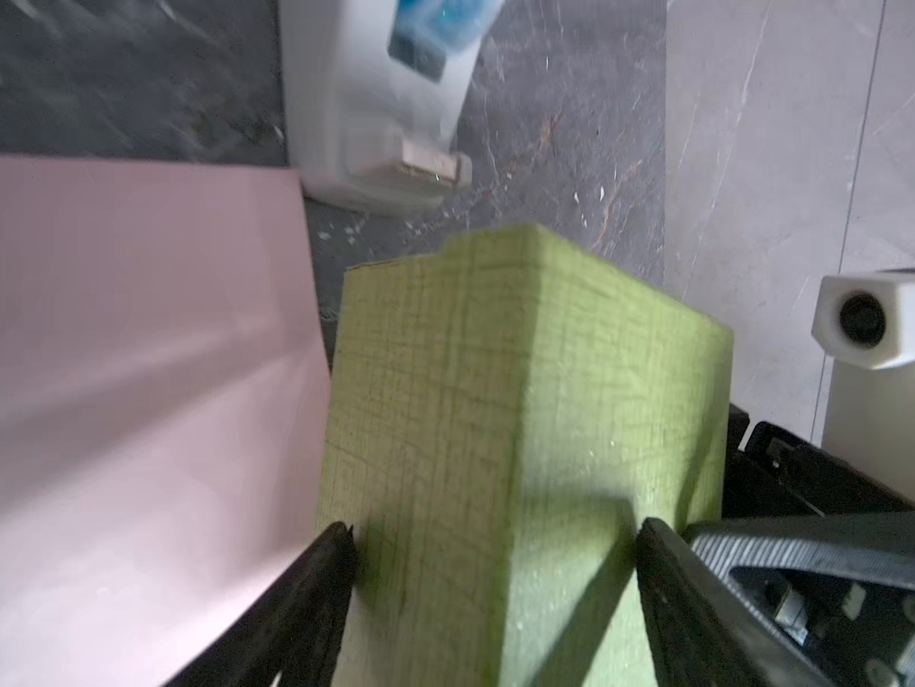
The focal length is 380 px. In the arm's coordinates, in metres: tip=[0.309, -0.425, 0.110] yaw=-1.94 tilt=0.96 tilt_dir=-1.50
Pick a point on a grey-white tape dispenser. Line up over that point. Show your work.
Grey-white tape dispenser: at (378, 119)
Where the gripper would land: (495, 547)
Error right in the picture ≈ 0.009 m, ignoring height (the point only appears left of the landing spot because of the viewpoint)
Error up in the picture ≈ 0.109 m
Picture right, in the arm's axes = (cos(yaw), sin(yaw)) = (cos(-1.94), sin(-1.94)) = (-0.361, -0.933)
Picture up, in the arm's axes = (-sin(yaw), cos(yaw)) = (0.933, -0.361)
Move = error right · picture right + error up · picture up = 0.009 · (-0.361, -0.933) + 0.109 · (0.933, -0.361) = (0.098, -0.048) m
New position = tip + move = (0.309, -0.425) + (0.098, -0.048) = (0.407, -0.473) m
Distance to move = √(0.098² + (-0.048)²) = 0.109 m
Lined up already (within 0.02 m)? 0.109 ≥ 0.02, so no
